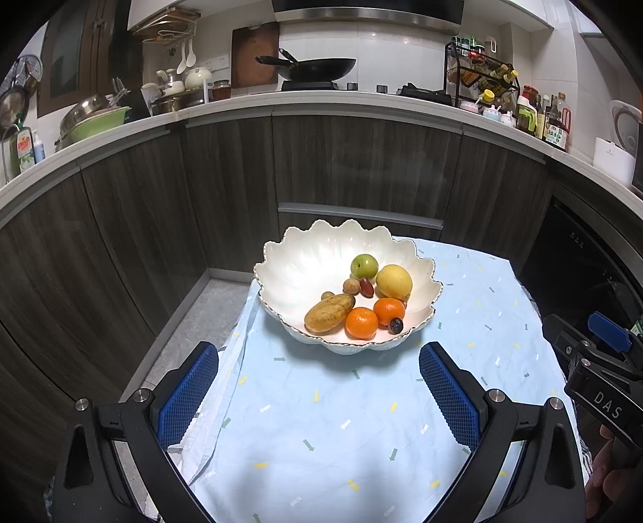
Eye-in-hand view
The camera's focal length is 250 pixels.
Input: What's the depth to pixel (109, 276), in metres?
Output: Estimated at 0.530 metres.
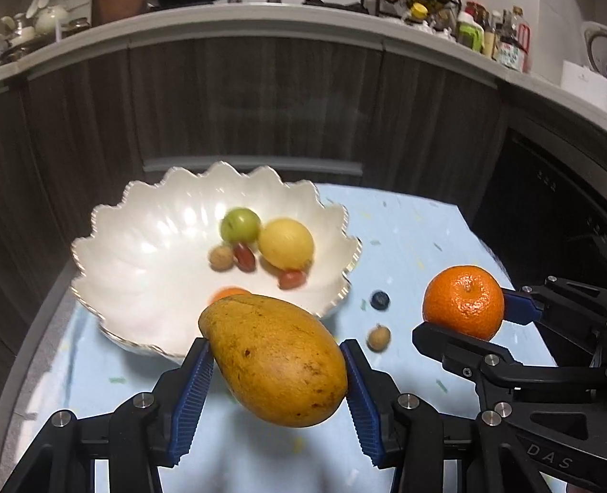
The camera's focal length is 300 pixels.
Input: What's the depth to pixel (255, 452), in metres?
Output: Estimated at 0.176 metres.
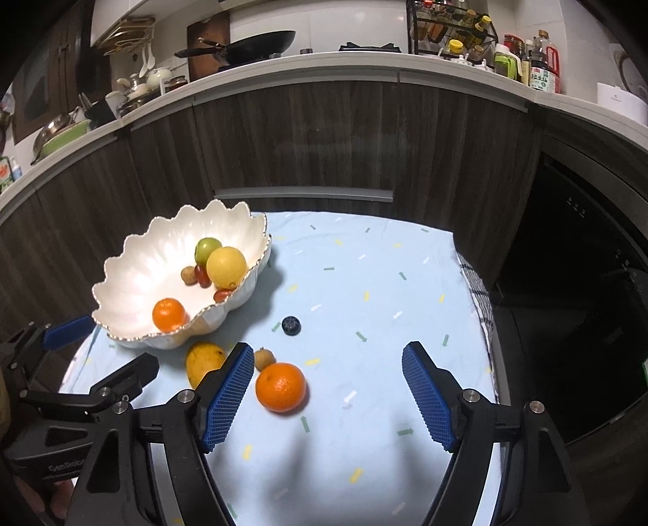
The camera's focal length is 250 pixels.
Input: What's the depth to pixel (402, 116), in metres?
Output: Estimated at 0.500 metres.
